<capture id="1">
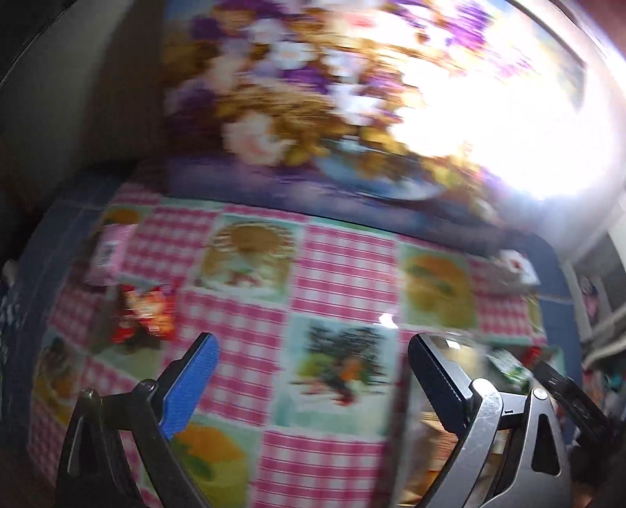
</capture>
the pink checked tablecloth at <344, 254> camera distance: 290 millimetres
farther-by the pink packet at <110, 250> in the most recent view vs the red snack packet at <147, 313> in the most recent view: 32 millimetres
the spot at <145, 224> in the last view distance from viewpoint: 284 millimetres
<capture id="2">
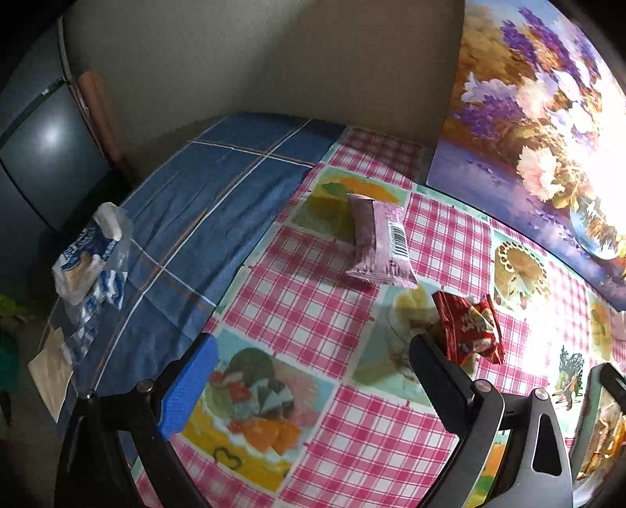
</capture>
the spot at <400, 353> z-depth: 181 millimetres
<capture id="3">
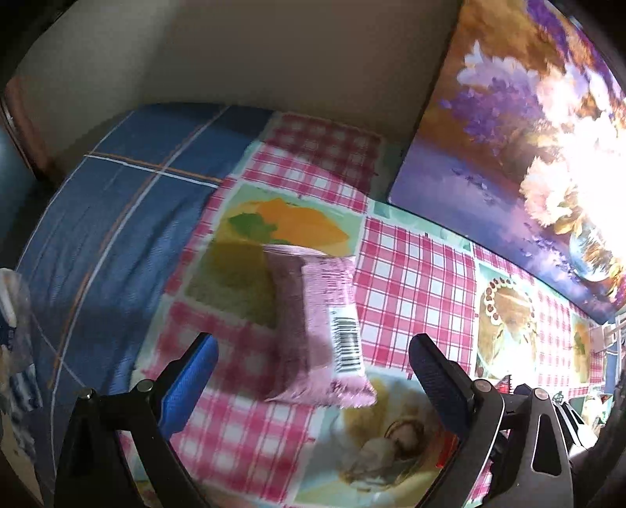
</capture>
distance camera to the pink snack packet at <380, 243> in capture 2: 196 millimetres
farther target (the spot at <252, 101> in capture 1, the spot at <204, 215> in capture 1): the spot at <204, 215> in capture 1
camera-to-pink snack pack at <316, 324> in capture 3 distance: 117 millimetres
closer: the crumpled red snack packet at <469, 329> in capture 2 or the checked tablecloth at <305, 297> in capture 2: the crumpled red snack packet
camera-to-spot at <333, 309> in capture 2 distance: 201 millimetres
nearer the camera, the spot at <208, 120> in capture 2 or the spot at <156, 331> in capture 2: the spot at <156, 331> in capture 2
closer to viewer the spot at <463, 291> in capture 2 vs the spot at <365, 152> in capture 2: the spot at <463, 291> in capture 2
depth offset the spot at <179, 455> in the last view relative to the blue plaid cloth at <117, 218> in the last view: -63 millimetres
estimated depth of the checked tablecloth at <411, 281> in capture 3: 180 millimetres
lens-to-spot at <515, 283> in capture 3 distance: 200 millimetres
